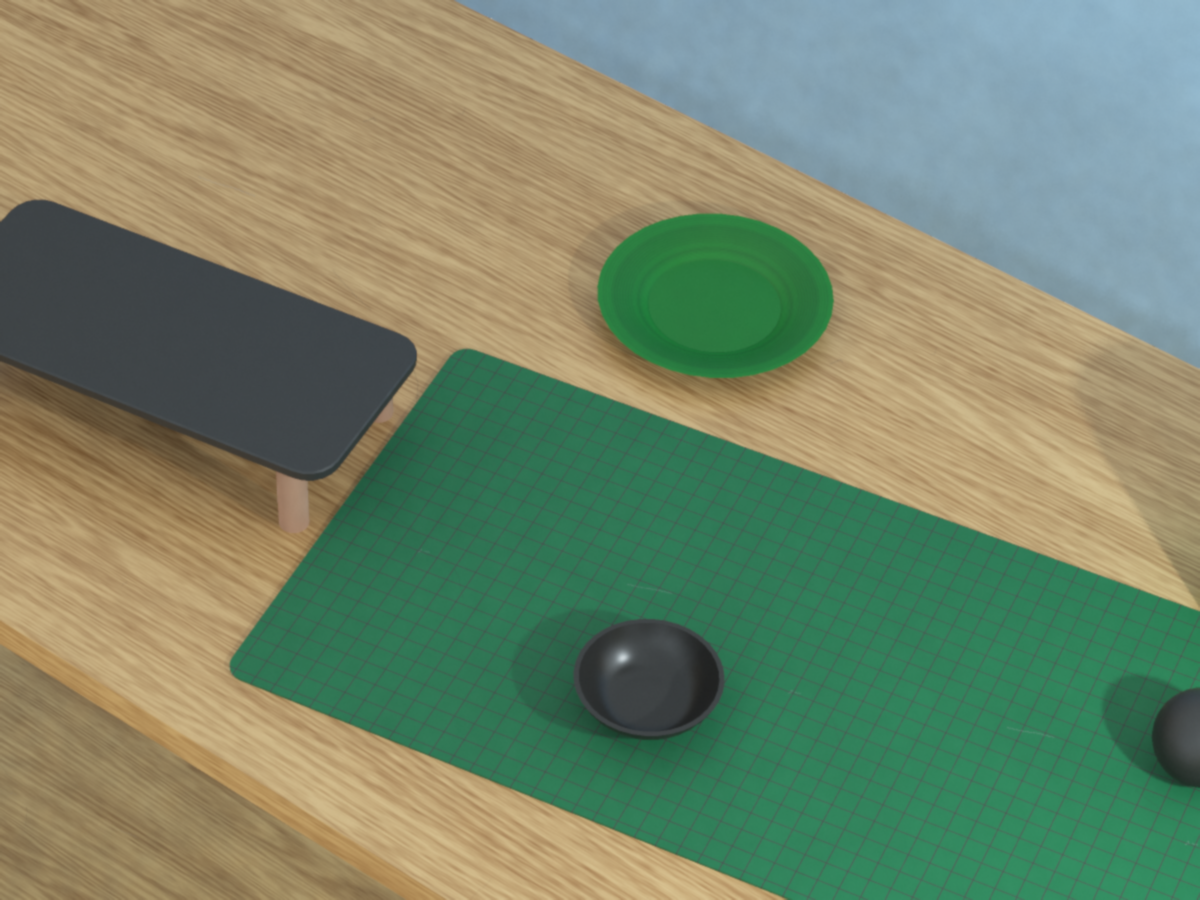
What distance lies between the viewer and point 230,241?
2198mm

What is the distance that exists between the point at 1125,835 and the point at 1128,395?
1.148 ft

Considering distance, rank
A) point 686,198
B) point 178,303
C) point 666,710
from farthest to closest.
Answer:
point 686,198 → point 178,303 → point 666,710

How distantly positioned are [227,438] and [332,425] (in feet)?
0.206

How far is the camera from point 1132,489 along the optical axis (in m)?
2.068

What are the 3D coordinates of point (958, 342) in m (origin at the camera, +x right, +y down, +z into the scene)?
(0.230, -0.069, 2.152)

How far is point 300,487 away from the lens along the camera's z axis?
1998mm

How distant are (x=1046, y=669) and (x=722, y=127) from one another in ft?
2.859

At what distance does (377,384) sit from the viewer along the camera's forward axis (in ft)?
6.640

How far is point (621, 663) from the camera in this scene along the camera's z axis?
6.393 feet

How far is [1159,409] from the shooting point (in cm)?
211.6

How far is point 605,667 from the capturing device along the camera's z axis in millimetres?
1943

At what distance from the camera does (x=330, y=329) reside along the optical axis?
2055mm

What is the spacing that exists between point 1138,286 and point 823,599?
0.651m

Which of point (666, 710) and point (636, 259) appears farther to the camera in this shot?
point (636, 259)

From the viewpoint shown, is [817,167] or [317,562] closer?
[317,562]

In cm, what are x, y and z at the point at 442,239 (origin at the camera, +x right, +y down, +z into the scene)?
(-10.4, -13.8, 220.5)
